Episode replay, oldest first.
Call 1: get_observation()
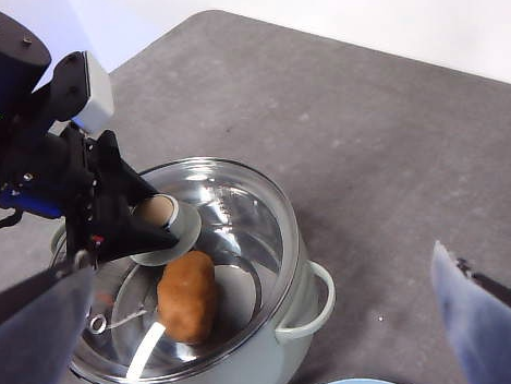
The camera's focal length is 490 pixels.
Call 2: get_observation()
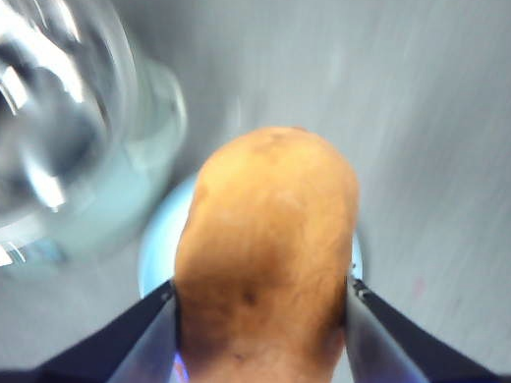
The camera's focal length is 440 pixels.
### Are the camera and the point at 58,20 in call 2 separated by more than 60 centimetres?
No.

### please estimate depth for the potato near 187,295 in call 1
46.6 centimetres.

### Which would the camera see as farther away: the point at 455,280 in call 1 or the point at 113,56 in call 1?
The point at 113,56 in call 1.

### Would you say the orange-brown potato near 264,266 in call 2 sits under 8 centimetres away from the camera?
No.

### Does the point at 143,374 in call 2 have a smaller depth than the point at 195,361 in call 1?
Yes.

